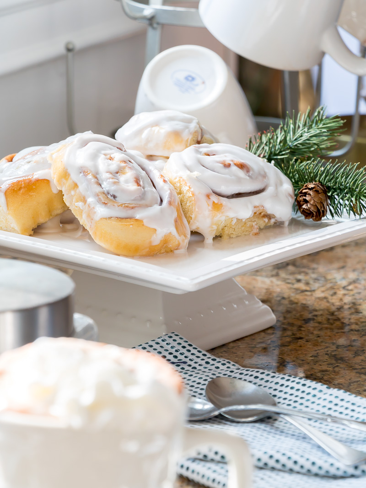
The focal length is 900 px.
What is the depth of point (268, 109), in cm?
122.5
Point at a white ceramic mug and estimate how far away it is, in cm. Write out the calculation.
Position in the image: (197, 92)
Edge pixels: (148, 64), (255, 126)
Size in pixels = √((255 − 148)² + (126 − 64)²) = 124 px
Actual size ≈ 10.7 cm
Distance = focal length × actual size / size in pixels = 900 × 10.7 / 124 = 77.7 cm
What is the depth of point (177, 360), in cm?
52.5
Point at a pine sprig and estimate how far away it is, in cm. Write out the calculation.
Position in the image: (298, 137)
Edge pixels: (248, 150), (341, 126)
Size in pixels = √((341 − 248)² + (150 − 126)²) = 96 px
Actual size ≈ 7.3 cm
Distance = focal length × actual size / size in pixels = 900 × 7.3 / 96 = 68.4 cm
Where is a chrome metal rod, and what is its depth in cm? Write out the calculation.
Position in the image: (70, 88)
Edge pixels: (70, 41), (71, 135)
Size in pixels = √((71 − 70)² + (135 − 41)²) = 94 px
Actual size ≈ 9.8 cm
Distance = focal length × actual size / size in pixels = 900 × 9.8 / 94 = 93.8 cm
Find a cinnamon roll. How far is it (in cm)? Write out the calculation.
Position in the image: (119, 196)
Edge pixels: (59, 147), (183, 248)
Size in pixels = √((183 − 59)² + (248 − 147)²) = 160 px
Actual size ≈ 9.9 cm
Distance = focal length × actual size / size in pixels = 900 × 9.9 / 160 = 55.7 cm
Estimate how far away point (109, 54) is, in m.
1.029
